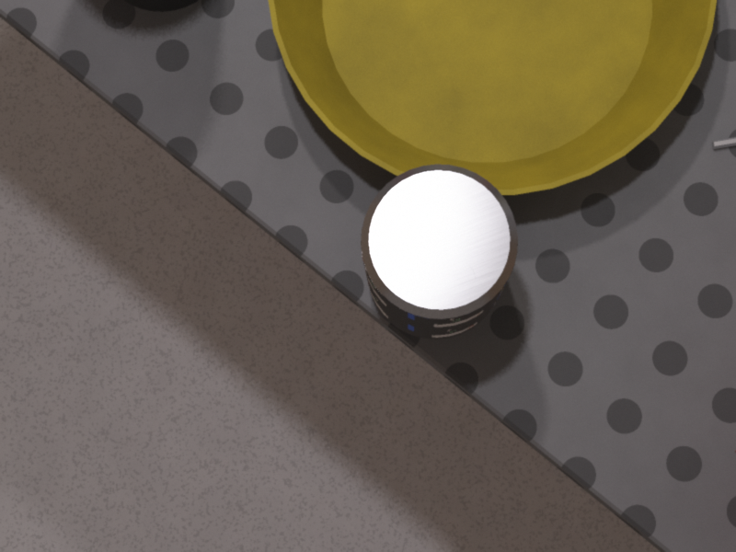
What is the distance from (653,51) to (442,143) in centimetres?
12.7

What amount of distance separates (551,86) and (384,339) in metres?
0.844

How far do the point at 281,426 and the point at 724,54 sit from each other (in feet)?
2.989

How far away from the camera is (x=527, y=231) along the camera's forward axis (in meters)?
0.725

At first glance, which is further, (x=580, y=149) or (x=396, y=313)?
(x=580, y=149)

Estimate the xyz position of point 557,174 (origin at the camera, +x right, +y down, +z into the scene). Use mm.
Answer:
(100, -54, 691)

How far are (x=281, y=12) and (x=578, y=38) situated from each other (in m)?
0.167

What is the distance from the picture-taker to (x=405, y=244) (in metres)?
0.615

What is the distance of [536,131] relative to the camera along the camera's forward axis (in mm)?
729

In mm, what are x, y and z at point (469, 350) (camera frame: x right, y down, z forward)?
(56, 40, 717)

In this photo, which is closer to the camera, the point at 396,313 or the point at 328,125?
the point at 396,313

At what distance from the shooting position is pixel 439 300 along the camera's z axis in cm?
61.1

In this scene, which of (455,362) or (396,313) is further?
(455,362)

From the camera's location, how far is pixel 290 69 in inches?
27.39

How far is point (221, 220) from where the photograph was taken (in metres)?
1.578

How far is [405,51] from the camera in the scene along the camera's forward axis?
73.8cm

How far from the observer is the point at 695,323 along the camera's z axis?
0.715m

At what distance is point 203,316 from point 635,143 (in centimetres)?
94.7

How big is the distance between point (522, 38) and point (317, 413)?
0.870 metres

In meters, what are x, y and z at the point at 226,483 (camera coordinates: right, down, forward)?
(-0.165, 0.242, 1.534)

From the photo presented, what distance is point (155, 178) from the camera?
158.8 centimetres
